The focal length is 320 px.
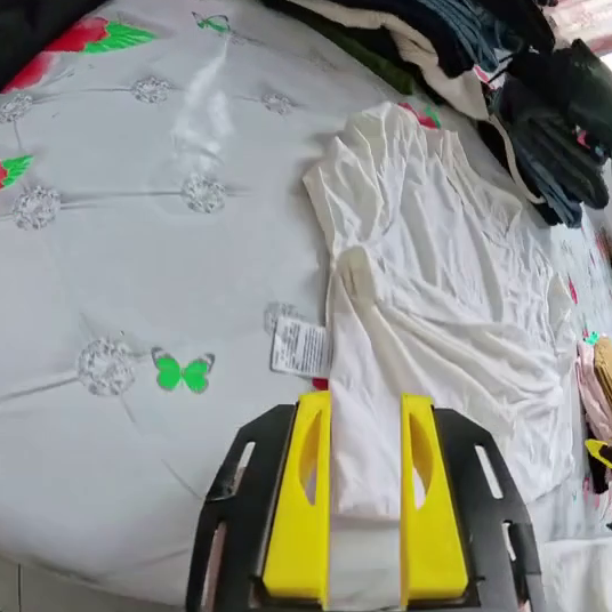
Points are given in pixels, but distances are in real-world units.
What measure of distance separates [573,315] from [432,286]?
59.9 cm

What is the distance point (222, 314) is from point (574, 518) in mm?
722

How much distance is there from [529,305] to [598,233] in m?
1.69

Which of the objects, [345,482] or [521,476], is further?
[521,476]

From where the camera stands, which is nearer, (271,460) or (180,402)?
(271,460)

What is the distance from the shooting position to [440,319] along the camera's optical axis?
0.29 metres

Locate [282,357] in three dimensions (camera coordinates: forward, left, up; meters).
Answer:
(0.206, 0.015, -0.032)

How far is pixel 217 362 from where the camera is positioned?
18.4 cm

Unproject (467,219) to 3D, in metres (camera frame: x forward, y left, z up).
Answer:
(0.399, -0.208, 0.126)

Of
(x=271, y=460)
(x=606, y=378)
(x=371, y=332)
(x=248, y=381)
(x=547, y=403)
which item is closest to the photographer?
(x=271, y=460)

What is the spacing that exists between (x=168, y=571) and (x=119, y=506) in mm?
45

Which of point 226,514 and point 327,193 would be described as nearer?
point 226,514

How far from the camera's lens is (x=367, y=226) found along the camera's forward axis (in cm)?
27.7

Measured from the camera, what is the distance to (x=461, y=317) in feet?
1.02

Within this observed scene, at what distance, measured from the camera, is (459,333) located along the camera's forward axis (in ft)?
1.00

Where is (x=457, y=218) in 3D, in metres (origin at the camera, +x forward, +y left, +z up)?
(0.380, -0.183, 0.119)

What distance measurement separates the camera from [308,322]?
0.739ft

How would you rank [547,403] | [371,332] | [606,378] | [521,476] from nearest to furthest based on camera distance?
1. [371,332]
2. [521,476]
3. [547,403]
4. [606,378]

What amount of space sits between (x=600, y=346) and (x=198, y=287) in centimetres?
86.2

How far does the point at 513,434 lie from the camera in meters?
0.31

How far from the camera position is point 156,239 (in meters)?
0.19

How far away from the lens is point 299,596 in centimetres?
4.8

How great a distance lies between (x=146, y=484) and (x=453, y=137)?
540 mm
